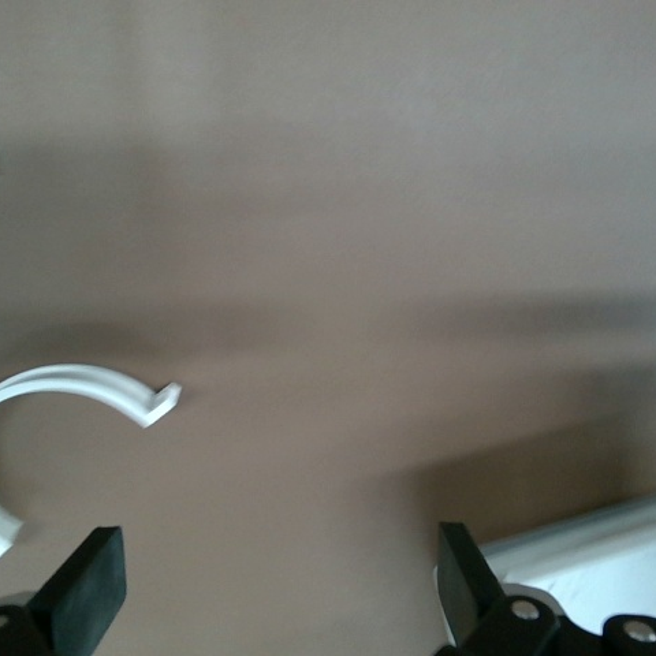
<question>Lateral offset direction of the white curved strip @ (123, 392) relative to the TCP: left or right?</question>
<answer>left</answer>
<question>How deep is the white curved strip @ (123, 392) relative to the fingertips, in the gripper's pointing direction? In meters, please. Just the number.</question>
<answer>0.209</answer>
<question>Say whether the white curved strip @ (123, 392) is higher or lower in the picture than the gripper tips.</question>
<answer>higher</answer>
